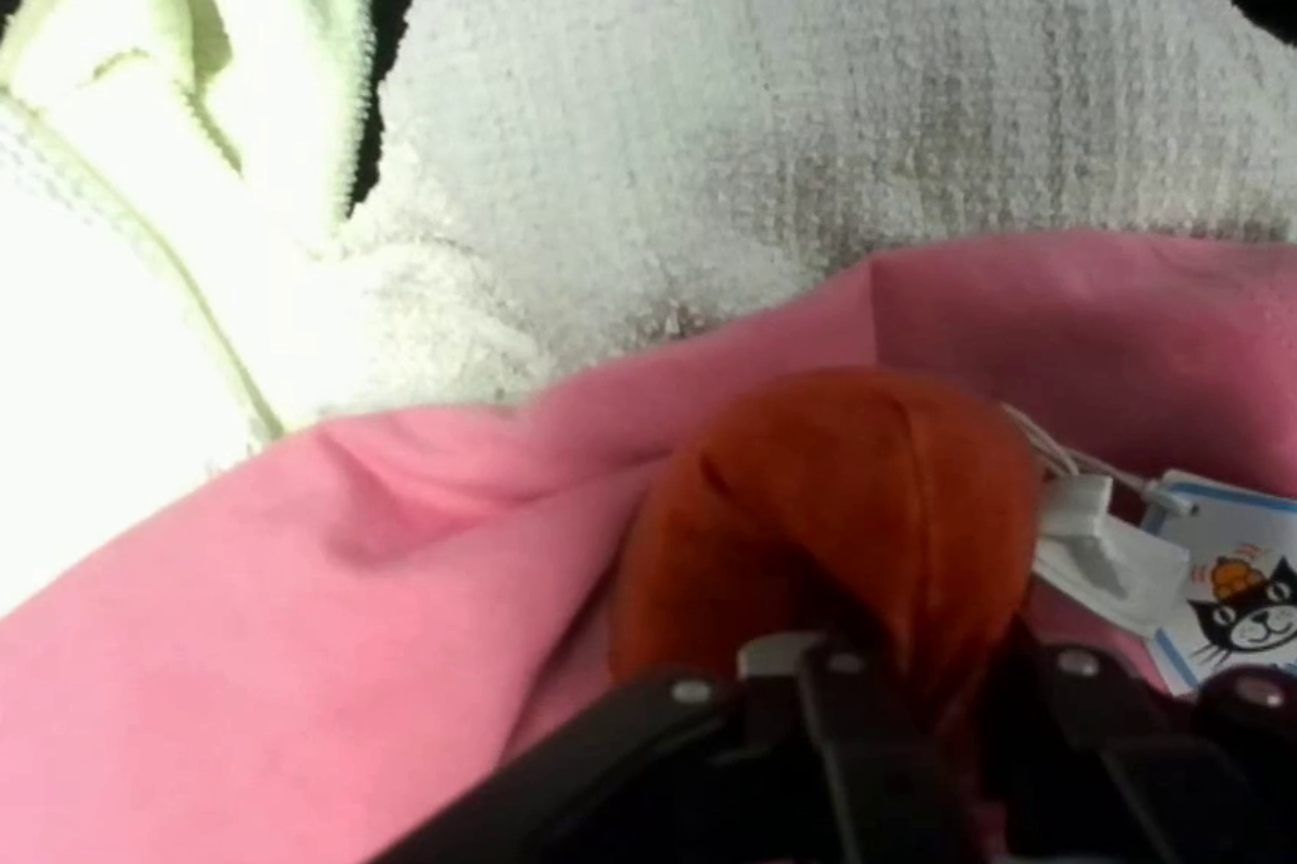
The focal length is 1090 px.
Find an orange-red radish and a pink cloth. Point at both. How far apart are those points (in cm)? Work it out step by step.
Orange-red radish: at (848, 501), depth: about 14.8 cm
Pink cloth: at (370, 625), depth: about 18.5 cm
Gap in the image plane: about 7.9 cm
Depth gap = 18.5 - 14.8 = 3.7 cm
Distance = sqrt(gap in the image plane^2 + depth gap^2) = sqrt(7.9^2 + 3.7^2) = 8.7 cm
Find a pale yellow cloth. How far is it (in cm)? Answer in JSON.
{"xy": [17, 358], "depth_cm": 22.0}
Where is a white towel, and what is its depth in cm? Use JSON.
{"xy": [757, 135], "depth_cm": 19.4}
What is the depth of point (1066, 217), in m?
0.194
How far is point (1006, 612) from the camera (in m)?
0.145
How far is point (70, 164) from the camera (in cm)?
21.7
